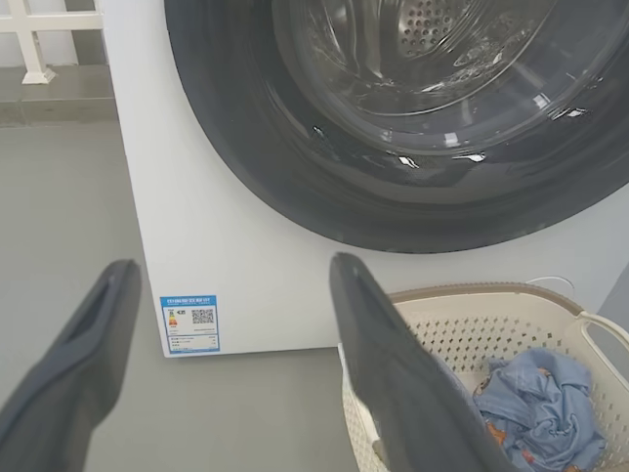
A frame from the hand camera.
**closest to cam between pixel (164, 34) and pixel (49, 107)?
a. pixel (164, 34)
b. pixel (49, 107)**
a. pixel (164, 34)

**Which of pixel (45, 171) and pixel (221, 63) is at the greater distance from the camera?
a. pixel (45, 171)
b. pixel (221, 63)**
a. pixel (45, 171)

**farther from camera: pixel (141, 51) or pixel (549, 467)?
a. pixel (141, 51)
b. pixel (549, 467)**
b. pixel (549, 467)

**please estimate depth for pixel (88, 3)
a. 54.1 centimeters
b. 95.0 centimeters**
b. 95.0 centimeters

